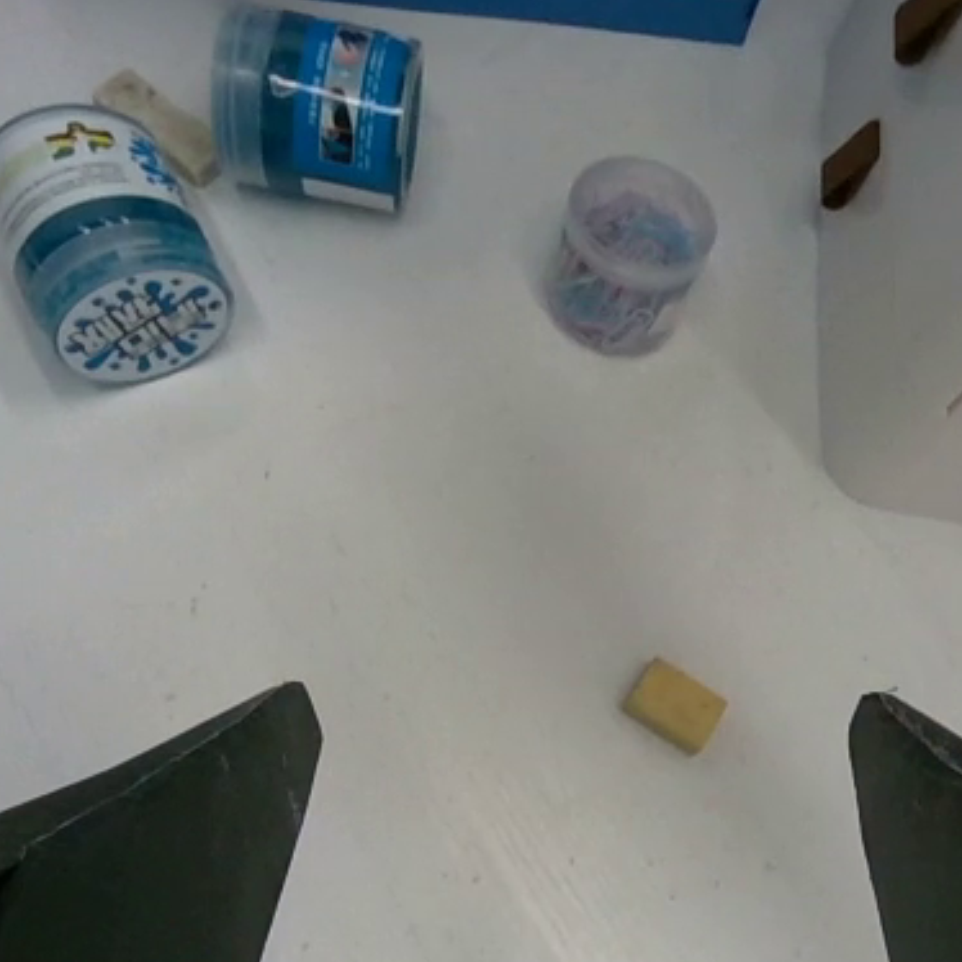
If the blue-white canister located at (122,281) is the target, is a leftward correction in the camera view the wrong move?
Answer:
No.
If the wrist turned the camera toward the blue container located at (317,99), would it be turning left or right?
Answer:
Left.
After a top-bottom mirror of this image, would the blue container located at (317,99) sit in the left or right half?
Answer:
Left.
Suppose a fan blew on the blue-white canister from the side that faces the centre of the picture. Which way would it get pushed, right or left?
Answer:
Left.
